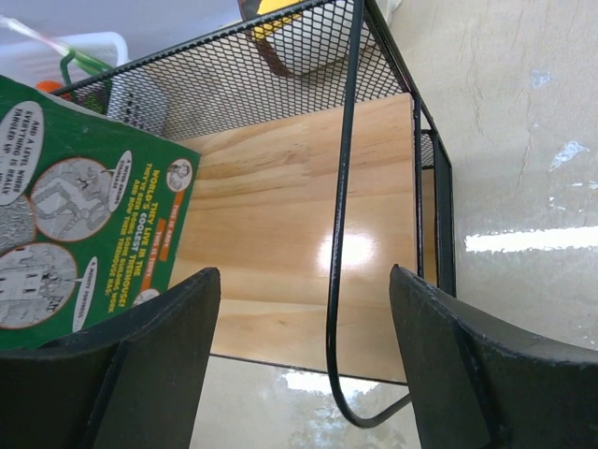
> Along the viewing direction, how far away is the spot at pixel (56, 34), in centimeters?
about 50.0 cm
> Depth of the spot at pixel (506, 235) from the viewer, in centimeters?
about 31.7 cm
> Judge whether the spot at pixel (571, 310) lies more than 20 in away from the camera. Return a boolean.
false
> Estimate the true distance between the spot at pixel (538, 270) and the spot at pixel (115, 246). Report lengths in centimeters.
about 32.1 cm
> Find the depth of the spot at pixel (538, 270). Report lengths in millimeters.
about 304 mm
